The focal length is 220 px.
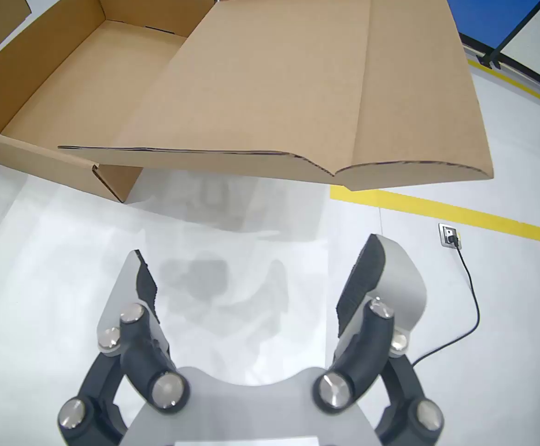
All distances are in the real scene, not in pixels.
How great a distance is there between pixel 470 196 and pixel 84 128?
2.919ft

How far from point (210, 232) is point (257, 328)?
0.115 metres

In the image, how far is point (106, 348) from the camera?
72 millimetres

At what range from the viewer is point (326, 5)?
0.242 metres

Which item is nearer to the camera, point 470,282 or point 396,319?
point 396,319

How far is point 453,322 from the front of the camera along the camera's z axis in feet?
1.589

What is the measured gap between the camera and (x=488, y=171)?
10.0 cm

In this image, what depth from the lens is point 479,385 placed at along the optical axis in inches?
18.27

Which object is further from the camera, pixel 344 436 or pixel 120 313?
pixel 120 313

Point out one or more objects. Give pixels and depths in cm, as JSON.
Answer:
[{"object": "floor socket", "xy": [447, 232], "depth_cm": 55.0}]

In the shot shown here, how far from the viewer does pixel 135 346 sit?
6.7 centimetres

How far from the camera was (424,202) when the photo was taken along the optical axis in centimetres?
56.7

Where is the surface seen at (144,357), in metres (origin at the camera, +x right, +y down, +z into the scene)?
(-0.038, 0.041, 0.064)

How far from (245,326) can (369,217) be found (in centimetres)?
32.3

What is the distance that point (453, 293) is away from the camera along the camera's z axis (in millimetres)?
505

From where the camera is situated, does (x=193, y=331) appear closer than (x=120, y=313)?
No

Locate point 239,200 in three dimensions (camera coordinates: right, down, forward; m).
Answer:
(-0.040, -0.025, 0.276)
